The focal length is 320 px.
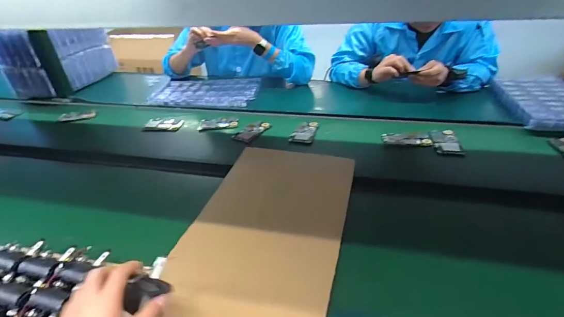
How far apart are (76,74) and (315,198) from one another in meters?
1.185

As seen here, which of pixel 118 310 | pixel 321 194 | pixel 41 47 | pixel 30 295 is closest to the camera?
pixel 118 310

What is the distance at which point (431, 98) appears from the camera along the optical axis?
119.8 centimetres

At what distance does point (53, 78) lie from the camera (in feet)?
3.888

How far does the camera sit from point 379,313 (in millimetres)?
486

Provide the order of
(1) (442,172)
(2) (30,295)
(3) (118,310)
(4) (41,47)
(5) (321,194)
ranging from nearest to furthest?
(3) (118,310) < (2) (30,295) < (5) (321,194) < (1) (442,172) < (4) (41,47)

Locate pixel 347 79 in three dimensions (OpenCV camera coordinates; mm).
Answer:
(253, -304, 1227)

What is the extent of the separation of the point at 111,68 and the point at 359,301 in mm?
1458

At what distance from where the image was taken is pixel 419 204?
111.5 centimetres

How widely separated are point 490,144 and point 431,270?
479mm

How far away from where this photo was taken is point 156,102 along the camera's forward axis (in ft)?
3.772

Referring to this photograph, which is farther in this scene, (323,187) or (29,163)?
(29,163)

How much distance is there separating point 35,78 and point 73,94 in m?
0.131

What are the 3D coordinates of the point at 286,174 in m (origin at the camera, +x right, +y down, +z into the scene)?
(0.010, 0.036, 0.725)

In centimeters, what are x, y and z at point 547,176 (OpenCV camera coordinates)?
(57.0, 3.9, 68.2)

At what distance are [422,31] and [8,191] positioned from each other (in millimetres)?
1629

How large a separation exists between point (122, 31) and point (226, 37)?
5.168 ft

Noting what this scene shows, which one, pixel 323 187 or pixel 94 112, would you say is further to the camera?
pixel 94 112

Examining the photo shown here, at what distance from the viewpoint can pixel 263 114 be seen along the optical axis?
3.465 feet

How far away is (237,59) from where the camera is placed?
52.94 inches

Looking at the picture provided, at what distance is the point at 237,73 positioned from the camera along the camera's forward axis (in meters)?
1.386

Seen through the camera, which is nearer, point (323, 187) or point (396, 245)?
point (323, 187)

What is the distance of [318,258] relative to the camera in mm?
568
